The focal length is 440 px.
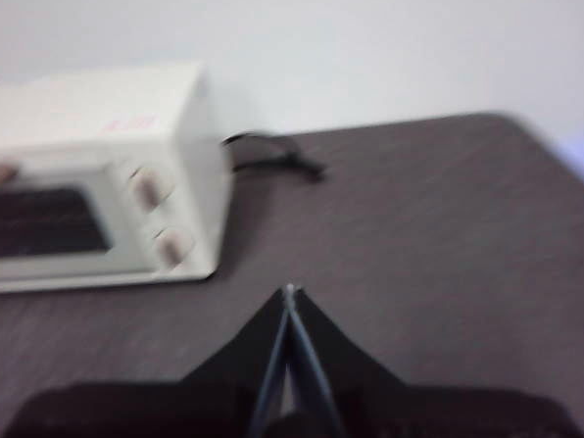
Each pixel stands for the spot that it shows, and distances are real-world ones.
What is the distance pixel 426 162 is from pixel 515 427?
686mm

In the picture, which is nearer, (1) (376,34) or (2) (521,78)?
(1) (376,34)

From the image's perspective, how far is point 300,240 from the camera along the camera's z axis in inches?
22.70

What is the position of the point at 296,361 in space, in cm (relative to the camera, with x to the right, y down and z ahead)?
(0.1, 3.5, 11.0)

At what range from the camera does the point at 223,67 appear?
2.466 ft

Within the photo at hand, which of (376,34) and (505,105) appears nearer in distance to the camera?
(376,34)

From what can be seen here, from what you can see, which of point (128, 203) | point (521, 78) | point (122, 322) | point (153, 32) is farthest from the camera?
point (521, 78)

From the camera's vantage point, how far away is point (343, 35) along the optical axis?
727 millimetres

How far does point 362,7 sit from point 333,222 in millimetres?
362

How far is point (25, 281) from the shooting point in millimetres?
501

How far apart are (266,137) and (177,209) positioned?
0.42 metres

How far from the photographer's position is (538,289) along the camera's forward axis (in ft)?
1.56

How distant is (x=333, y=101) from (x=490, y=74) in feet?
0.91

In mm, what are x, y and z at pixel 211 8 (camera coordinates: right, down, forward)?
(-127, -333, 696)

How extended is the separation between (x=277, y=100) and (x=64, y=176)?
456 millimetres

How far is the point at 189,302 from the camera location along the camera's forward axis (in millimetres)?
504

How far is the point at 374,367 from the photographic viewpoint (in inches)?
3.41

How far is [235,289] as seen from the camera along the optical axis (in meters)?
0.51

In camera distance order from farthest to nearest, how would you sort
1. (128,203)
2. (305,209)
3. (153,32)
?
(153,32)
(305,209)
(128,203)

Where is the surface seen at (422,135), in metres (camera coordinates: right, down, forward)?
(0.231, -0.147, 0.778)

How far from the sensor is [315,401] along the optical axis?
3.49 inches

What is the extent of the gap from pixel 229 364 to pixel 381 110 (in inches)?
30.75

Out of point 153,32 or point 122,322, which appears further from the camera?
point 153,32
